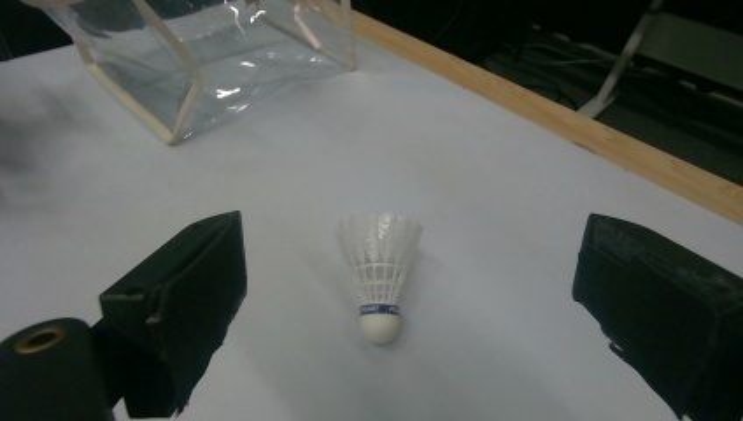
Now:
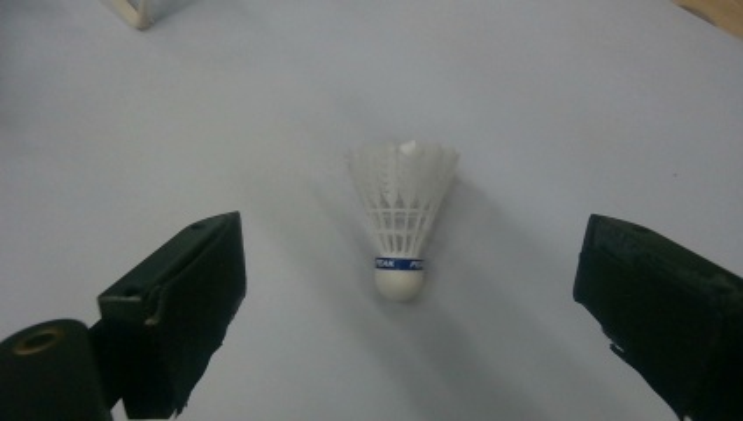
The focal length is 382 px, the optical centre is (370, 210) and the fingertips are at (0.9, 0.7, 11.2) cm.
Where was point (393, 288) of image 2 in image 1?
[375, 330]
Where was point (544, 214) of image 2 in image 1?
[493, 276]
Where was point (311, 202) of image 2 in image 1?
[305, 270]
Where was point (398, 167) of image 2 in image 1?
[378, 231]
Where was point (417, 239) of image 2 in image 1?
[394, 289]
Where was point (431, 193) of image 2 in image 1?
[403, 253]
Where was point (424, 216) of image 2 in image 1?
[399, 271]
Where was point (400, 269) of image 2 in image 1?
[381, 313]
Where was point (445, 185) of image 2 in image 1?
[413, 251]
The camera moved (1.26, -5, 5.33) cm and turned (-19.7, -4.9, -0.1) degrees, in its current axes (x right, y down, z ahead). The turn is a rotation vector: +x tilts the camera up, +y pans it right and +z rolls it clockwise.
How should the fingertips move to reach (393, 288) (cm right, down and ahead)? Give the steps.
Same point in image 1: (375, 330)
Lens distortion: small
Without the rotation = (375, 330) rotated by (19.7, 4.9, 0.1) degrees = (407, 195)
Parallax in y = 195 − 288 = -93 px
Pixels from centre = 195 − 210 = -15 px
Depth = (focal length × move down − pixels from centre × move ahead) ÷ parallax = (382 × (-5) − (-15) × 5.33) ÷ (-93) = (-1910 − (-79.95)) ÷ (-93) = -1830.05 ÷ (-93) = 19.7 cm
Right of the camera = (x − centre x) × depth ÷ focal length = (393 − 370) × 19.7 ÷ 382 = 1.2 cm
Down from the camera = (y − centre y) × depth ÷ focal length = (288 − 210) × 19.7 ÷ 382 = 4.0 cm
From the fingertips = (right, down, depth) − fingertips = (1.2, 4.0, 19.7) − (0.9, 0.7, 11.2) = (0.3, 3.3, 8.5) cm
Would closing now pinch that exact spot? no
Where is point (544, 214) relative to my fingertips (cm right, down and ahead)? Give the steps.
Same point in image 1: (493, 276)
Lens distortion: small
Without the rotation = (493, 276) rotated by (19.7, 4.9, 0.1) degrees = (530, 144)
Parallax in y = 144 − 214 = -70 px
Pixels from centre = 144 − 210 = -66 px
Depth = (focal length × move down − pixels from centre × move ahead) ÷ parallax = (382 × (-5) − (-66) × 5.33) ÷ (-70) = (-1910 − (-351.78)) ÷ (-70) = -1558.22 ÷ (-70) = 22.3 cm
Right of the camera = (x − centre x) × depth ÷ focal length = (544 − 370) × 22.3 ÷ 382 = 10.2 cm
Down from the camera = (y − centre y) × depth ÷ focal length = (214 − 210) × 22.3 ÷ 382 = 0.2 cm
From the fingertips = (right, down, depth) − fingertips = (10.2, 0.2, 22.3) − (0.9, 0.7, 11.2) = (9.3, -0.5, 11.1) cm
Would closing now pinch that exact spot? no
